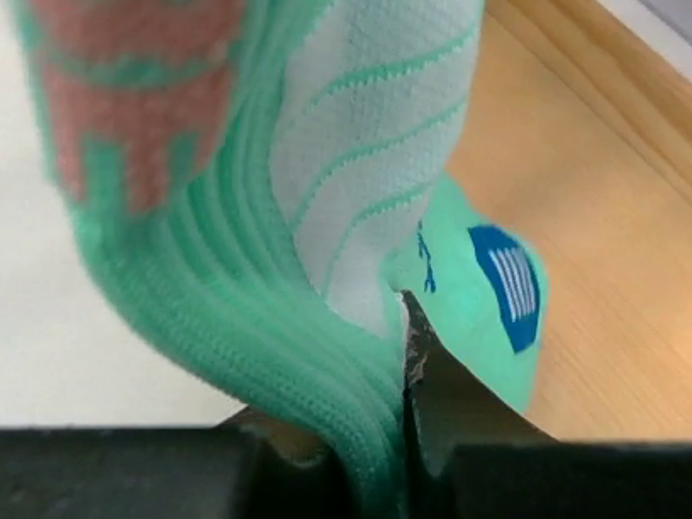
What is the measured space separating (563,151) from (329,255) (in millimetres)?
301

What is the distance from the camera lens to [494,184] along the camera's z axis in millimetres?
337

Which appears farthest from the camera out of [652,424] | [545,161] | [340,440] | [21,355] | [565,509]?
[545,161]

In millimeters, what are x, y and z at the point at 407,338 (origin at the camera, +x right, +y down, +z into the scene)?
(11, 13, 114)

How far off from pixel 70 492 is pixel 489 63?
15.16 inches

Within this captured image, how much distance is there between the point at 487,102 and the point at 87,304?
0.756ft

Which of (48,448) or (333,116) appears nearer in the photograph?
(48,448)

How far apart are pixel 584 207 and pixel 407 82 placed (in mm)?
285

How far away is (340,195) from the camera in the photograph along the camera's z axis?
0.086 metres

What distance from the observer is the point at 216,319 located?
0.243ft

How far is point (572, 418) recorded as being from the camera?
0.914ft

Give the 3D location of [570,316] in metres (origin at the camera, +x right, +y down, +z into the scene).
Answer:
(0.105, 0.026, 0.304)

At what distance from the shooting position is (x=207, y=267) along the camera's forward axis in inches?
2.84

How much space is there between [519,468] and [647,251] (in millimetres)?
331

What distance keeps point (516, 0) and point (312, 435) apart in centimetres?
37.4

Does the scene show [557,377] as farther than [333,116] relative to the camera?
Yes

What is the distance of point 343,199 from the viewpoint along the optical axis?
0.284ft

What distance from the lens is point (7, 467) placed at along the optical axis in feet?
0.117

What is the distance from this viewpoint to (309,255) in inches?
3.41

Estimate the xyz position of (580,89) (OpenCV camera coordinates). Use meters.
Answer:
(0.139, -0.101, 0.379)

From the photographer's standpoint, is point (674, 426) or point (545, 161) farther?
point (545, 161)

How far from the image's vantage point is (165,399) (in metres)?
0.261

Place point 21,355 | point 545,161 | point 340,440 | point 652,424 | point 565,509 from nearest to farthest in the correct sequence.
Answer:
1. point 565,509
2. point 340,440
3. point 21,355
4. point 652,424
5. point 545,161
